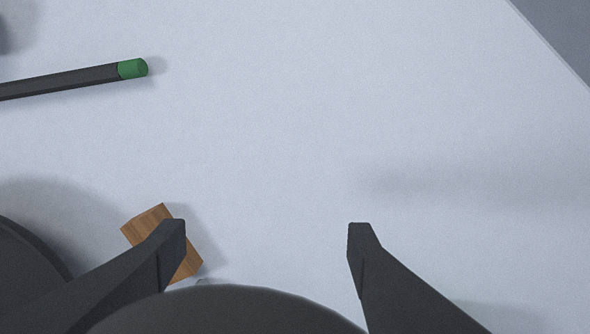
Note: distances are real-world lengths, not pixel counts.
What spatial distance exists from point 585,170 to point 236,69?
192mm

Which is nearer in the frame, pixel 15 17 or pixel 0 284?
pixel 15 17

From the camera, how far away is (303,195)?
0.219 m

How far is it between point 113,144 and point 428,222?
7.64 inches

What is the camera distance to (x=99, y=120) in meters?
0.221

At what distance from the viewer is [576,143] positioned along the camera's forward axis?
18.9cm

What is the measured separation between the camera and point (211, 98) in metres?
0.207

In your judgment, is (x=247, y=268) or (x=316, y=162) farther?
(x=247, y=268)

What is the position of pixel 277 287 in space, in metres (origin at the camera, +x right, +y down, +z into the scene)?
(-0.012, 0.079, 0.244)

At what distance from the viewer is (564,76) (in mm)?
180

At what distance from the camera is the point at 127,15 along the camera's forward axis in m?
0.198

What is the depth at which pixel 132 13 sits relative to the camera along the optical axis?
0.649ft

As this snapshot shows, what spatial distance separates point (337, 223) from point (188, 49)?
0.427 feet

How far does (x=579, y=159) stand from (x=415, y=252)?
98 mm

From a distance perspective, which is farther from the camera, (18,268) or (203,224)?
(18,268)

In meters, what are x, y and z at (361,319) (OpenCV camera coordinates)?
(0.044, 0.100, 0.243)

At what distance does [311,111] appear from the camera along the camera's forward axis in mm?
202
